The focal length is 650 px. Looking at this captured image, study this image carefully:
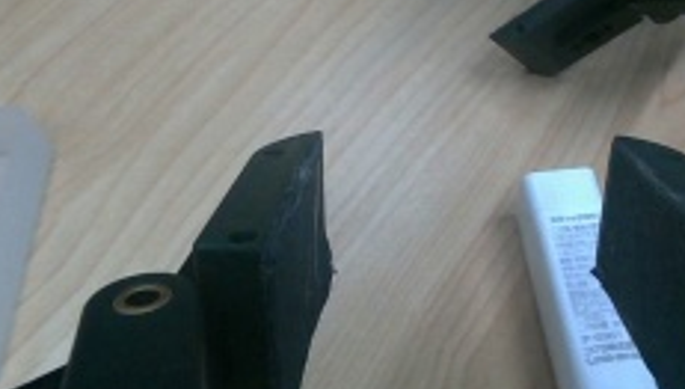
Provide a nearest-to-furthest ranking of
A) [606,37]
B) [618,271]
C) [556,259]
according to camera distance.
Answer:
1. [618,271]
2. [556,259]
3. [606,37]

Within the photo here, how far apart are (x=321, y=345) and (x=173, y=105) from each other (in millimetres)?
95

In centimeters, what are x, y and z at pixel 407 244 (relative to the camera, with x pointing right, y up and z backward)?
(1.9, -1.4, -17.9)

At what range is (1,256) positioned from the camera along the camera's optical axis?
19.0cm

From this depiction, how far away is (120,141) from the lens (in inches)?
8.17

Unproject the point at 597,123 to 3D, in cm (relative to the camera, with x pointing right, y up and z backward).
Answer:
(8.0, 2.2, -19.4)

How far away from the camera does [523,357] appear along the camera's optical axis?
160mm

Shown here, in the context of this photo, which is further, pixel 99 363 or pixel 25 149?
pixel 25 149

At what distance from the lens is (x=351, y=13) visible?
22.8cm

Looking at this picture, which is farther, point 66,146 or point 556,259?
point 66,146

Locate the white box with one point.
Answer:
(597, 331)

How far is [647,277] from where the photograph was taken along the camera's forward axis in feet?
0.28

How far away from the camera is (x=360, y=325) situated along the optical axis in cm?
16.9

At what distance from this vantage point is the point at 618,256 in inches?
3.78

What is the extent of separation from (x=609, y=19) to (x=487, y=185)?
59mm

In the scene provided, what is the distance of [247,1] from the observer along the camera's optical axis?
0.24 meters

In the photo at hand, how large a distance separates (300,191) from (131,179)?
0.12m

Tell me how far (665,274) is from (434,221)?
0.335 feet
